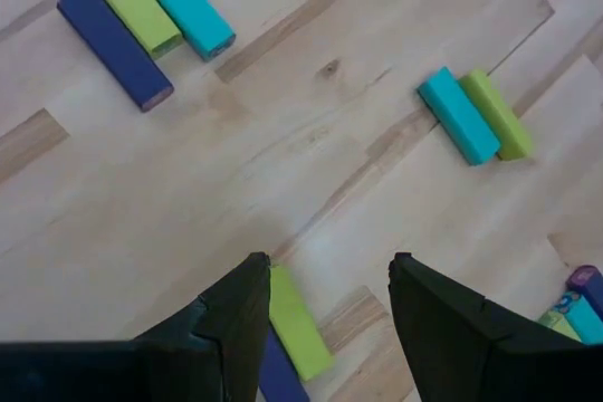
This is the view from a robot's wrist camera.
In the picture, would the yellow-green block at (485,95) be moved right or left to get to the yellow-green bar at (152,27)?
A: right B: left
Answer: B
Looking at this image, is the yellow-green bar at (152,27) placed to the right or the left of the cyan-blue rectangular block at (442,93)?
A: left B: right
Answer: A
Relative to the cyan block at (209,34), is the gripper on the right or the left in this photo?
A: right B: left
Answer: A
To place the yellow-green block at (485,95) at the cyan block at (209,34), would a person move it down or up in the picture?
A: down B: up
Answer: B
Is the gripper's fingertip position past the cyan block at (209,34) after moving 360 mm forward?
A: Yes B: No
Answer: A
Say the robot moves its gripper 100 mm forward in the direction it's pointing. Would the fingertips end up past where they'd be level with the yellow-green block at (485,95)?
A: Yes B: No
Answer: B
Looking at this image, if the gripper moves 300 mm forward, will the fingertips travel beyond the yellow-green bar at (152,27)?
A: No B: Yes
Answer: B
Regarding the picture, is the yellow-green bar at (152,27) down or up from the cyan-blue rectangular block at (442,93)?
A: up B: down
Answer: A
